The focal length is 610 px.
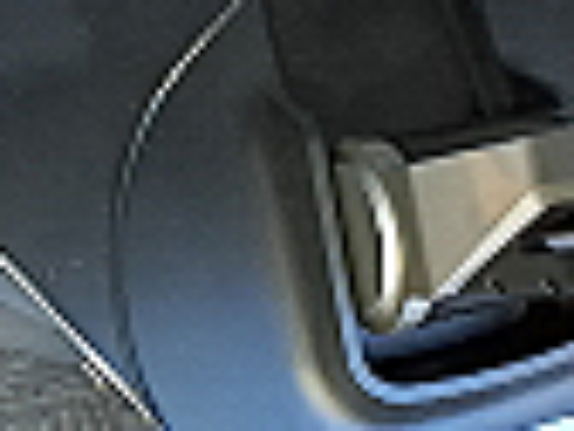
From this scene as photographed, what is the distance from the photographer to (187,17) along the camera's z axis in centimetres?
43.7

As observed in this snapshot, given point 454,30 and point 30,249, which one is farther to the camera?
point 454,30

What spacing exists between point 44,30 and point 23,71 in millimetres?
33

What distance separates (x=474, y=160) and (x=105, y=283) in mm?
231

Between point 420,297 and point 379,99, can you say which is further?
point 379,99

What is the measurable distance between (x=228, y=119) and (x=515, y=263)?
216mm

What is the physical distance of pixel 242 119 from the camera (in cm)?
43.4

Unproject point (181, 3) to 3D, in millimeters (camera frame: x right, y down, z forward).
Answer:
(-77, -153, 438)

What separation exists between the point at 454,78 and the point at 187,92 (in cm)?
23.7

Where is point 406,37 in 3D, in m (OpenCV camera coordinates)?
(0.100, -0.150, 0.529)

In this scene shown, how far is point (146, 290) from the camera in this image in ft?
1.27

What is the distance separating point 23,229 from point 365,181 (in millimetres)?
213

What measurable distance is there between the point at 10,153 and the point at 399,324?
0.881 feet

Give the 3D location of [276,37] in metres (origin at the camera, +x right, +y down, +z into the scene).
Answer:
(-0.009, -0.142, 0.491)

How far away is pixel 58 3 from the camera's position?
16.04 inches

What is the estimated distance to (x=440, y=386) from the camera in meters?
0.41

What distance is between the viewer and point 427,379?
1.385 ft

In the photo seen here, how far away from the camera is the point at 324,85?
49.0cm

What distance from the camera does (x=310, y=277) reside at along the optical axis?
416mm

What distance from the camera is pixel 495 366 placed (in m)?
0.43

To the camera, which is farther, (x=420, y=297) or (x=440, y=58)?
(x=440, y=58)
